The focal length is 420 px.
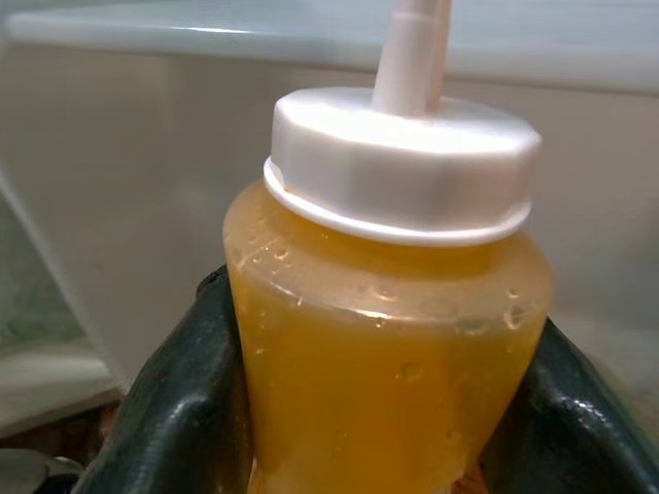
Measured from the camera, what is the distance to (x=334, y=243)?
2.21 inches

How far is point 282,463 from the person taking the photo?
0.218ft

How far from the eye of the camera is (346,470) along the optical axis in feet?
0.206

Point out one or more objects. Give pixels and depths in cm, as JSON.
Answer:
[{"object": "amber squeeze bottle", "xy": [386, 350], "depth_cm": 5.2}]

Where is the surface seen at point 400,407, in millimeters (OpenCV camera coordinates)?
(9, 22, 56)

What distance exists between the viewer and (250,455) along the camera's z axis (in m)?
0.068

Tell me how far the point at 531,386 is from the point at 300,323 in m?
0.034

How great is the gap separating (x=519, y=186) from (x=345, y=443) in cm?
4.6

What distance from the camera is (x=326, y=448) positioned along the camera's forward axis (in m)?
0.061

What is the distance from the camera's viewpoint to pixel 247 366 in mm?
61

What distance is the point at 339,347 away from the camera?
53mm

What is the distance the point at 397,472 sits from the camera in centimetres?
6.2

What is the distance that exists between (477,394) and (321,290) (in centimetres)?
2.6

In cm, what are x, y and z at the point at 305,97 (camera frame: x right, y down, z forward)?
(-0.4, -2.2, 6.4)

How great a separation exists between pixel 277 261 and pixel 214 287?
0.017 m
